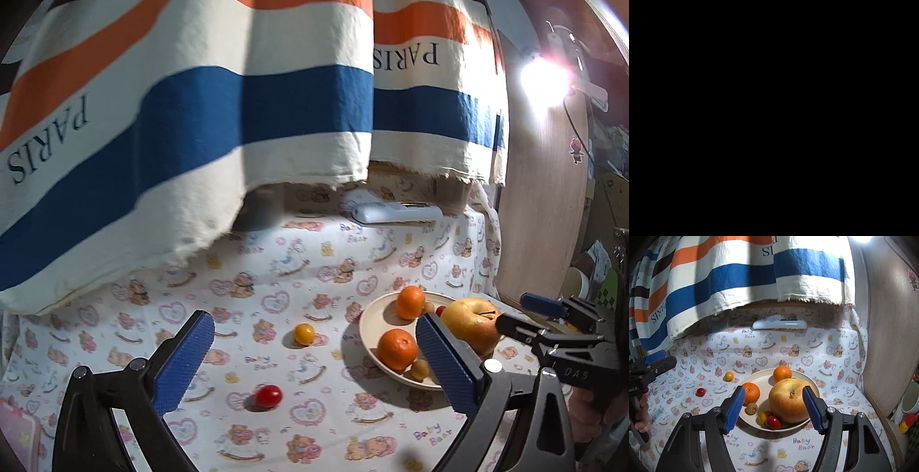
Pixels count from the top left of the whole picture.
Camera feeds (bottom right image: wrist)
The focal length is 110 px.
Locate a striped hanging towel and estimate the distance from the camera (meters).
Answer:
(738, 276), 0.194 meters

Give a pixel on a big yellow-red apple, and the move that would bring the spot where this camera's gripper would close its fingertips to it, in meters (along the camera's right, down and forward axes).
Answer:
(788,403), offset (0.021, 0.029, 0.024)

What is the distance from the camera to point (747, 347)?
30.2 cm

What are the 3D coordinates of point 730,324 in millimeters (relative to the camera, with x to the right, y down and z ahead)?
(-151, -117, 356)

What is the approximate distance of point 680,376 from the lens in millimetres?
334

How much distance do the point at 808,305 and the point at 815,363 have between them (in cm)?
22.1

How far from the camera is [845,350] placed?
27.4cm

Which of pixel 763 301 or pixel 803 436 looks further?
pixel 763 301

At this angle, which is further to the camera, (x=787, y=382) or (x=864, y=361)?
(x=864, y=361)

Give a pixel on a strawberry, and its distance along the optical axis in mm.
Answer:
(773, 422), 155 mm

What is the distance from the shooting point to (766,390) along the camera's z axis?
0.277 meters

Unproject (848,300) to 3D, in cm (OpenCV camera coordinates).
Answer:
(15.7, -12.1, 17.2)

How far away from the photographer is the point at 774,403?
0.549 ft

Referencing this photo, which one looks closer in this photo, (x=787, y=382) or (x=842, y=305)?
(x=787, y=382)

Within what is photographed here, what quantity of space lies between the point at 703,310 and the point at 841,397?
18.10 inches

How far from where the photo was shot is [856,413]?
0.615ft

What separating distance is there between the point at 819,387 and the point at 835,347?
0.125 metres

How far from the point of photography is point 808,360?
0.310m

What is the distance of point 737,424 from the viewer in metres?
0.189

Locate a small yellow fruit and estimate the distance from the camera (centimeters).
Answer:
(762, 415), 18.1 centimeters

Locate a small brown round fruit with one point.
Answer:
(752, 408)

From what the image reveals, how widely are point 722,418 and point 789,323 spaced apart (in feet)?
0.799
